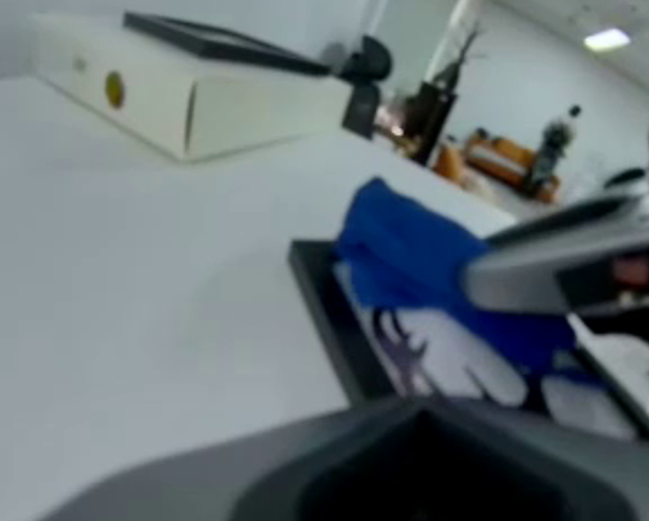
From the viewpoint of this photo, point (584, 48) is 121.2 inches away.
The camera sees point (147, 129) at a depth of 9.3 inches.
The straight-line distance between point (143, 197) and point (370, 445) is 7.3 inches.
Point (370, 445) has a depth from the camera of 3.1 inches.
